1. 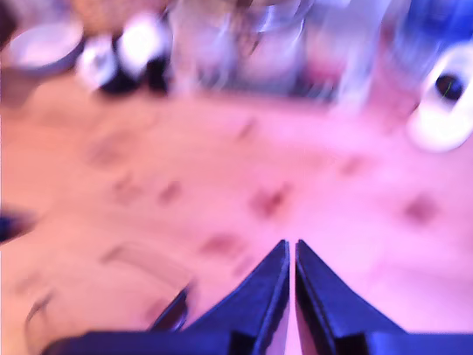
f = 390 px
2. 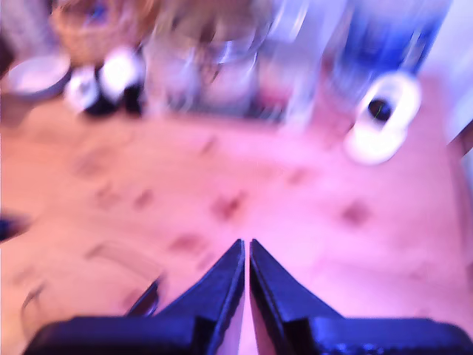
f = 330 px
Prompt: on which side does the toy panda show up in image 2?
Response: left

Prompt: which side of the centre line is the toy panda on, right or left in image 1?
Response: left

